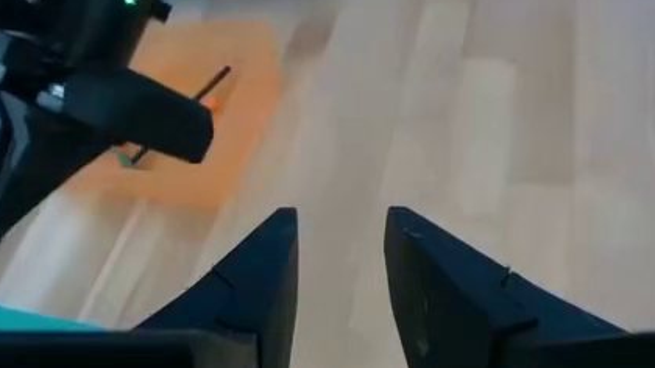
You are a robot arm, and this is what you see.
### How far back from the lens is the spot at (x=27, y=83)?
The estimated depth of the spot at (x=27, y=83) from the camera is 23.5 centimeters.

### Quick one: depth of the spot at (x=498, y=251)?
The distance between the lens and the spot at (x=498, y=251) is 36.8 centimeters.

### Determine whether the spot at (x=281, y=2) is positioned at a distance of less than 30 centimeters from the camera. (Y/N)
N

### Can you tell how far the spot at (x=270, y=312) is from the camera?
The camera is separated from the spot at (x=270, y=312) by 7.2 centimeters.

